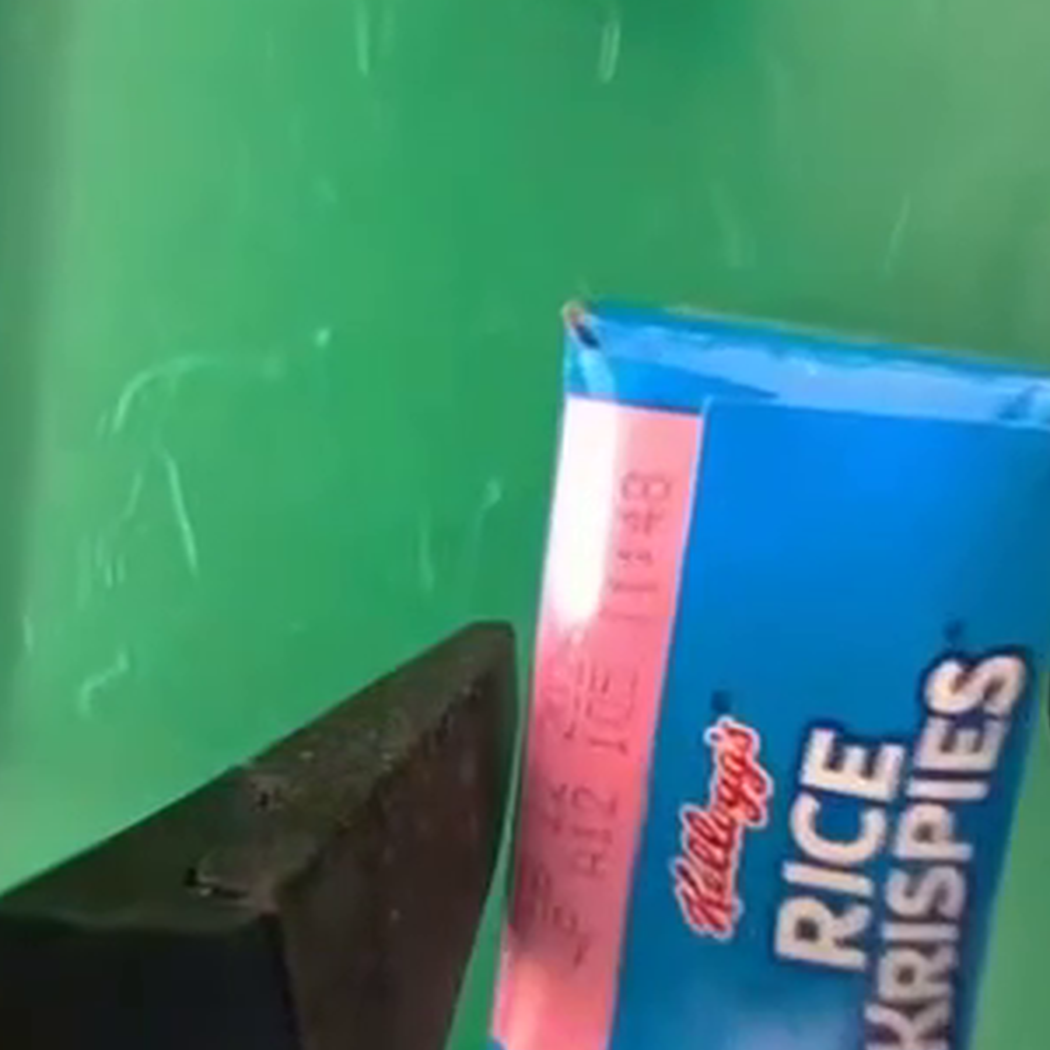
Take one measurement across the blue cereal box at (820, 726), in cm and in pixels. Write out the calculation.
Actual span ≈ 4.0 cm
Edges: (530, 695), (1031, 750)
Span in pixels = √((1031 − 530)² + (750 − 695)²) = 504 px
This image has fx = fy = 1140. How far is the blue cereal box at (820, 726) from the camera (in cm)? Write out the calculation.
Distance = focal length × actual span ÷ span in pixels = 1140 × 4.0 ÷ 504 = 9.0 cm
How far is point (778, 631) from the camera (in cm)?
8.7
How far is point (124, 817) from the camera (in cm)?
23.1
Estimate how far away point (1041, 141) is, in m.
0.196
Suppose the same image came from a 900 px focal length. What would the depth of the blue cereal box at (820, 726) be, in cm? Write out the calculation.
Distance = focal length × actual span ÷ span in pixels = 900 × 4.0 ÷ 504 = 7.1 cm
